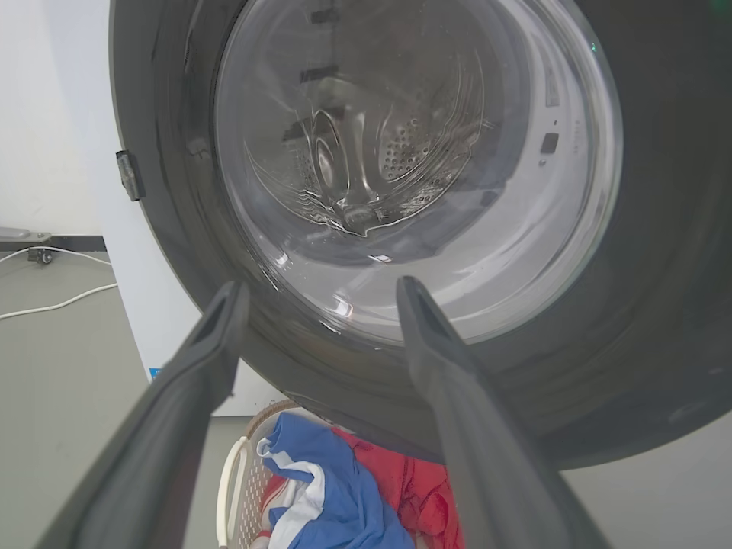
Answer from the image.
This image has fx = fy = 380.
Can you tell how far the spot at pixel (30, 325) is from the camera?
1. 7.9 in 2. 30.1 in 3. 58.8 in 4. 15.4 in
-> 2.
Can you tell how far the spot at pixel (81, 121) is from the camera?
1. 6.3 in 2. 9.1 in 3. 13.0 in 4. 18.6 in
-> 3.
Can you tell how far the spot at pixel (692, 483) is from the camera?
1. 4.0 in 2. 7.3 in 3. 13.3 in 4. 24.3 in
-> 4.
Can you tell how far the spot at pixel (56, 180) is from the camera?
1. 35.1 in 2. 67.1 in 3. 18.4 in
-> 1.
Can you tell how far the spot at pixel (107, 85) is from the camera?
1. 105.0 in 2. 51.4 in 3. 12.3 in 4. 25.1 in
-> 3.
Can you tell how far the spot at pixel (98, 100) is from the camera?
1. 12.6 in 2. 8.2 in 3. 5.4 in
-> 1.
